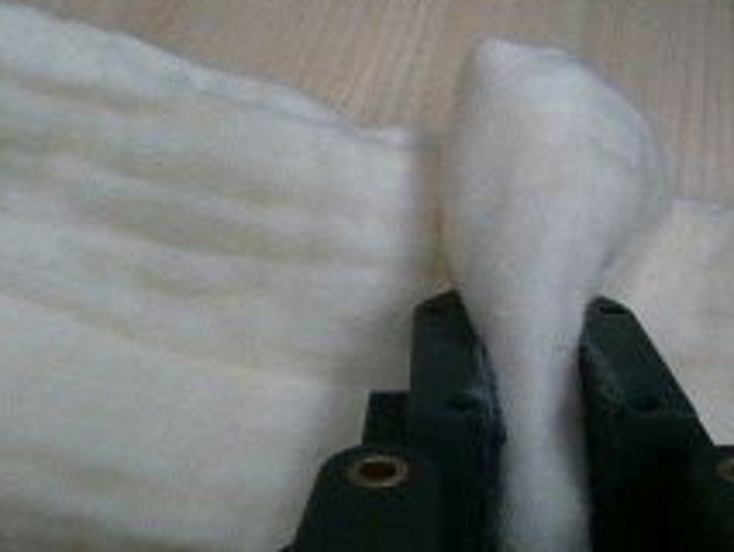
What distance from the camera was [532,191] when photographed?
99 millimetres

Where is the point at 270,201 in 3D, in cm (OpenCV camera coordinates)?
(-1.5, -1.1, 11.9)

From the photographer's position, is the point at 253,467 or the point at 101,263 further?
the point at 101,263

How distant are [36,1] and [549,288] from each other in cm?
10.6

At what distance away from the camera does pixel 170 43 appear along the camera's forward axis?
0.139m

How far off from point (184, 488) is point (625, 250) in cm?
7.0

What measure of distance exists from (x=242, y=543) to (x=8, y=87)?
3.47 inches

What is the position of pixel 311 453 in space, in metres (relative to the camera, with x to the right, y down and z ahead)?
(-0.007, 0.022, 0.092)

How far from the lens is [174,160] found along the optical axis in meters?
0.128

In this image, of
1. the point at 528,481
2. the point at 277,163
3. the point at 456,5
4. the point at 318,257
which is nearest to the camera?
the point at 528,481

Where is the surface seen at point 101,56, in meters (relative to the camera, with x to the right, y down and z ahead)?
(-0.045, -0.038, 0.136)

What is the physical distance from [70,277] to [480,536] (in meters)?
0.075

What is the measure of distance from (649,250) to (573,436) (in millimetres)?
42

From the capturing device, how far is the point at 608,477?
0.074 metres

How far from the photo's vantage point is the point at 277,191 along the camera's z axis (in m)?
0.120

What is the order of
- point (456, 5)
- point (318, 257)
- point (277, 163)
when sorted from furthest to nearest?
point (456, 5)
point (277, 163)
point (318, 257)

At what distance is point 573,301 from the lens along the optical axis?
0.092m

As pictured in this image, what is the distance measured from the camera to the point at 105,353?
0.372ft

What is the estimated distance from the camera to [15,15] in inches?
5.41

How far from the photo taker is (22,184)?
0.406ft

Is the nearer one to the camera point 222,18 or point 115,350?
point 115,350

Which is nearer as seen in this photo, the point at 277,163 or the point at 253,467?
the point at 253,467

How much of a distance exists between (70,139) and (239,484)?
2.71 inches
